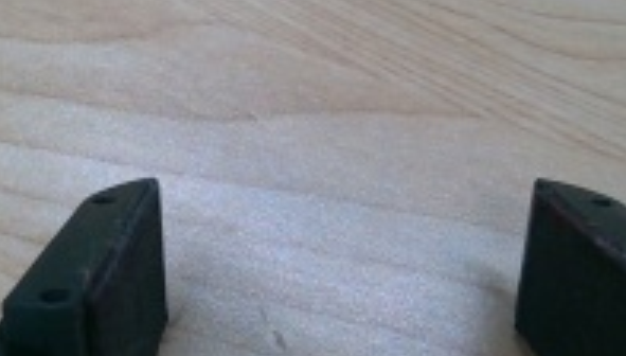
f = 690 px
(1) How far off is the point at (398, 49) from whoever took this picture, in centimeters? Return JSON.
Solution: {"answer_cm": 13.9}
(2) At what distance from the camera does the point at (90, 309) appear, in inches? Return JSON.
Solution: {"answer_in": 2.6}
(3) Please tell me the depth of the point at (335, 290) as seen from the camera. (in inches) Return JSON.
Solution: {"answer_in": 4.4}
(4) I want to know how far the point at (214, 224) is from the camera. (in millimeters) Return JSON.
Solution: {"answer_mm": 117}
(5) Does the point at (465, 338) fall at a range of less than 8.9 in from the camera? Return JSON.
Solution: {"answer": true}
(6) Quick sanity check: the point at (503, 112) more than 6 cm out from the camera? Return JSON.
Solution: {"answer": true}
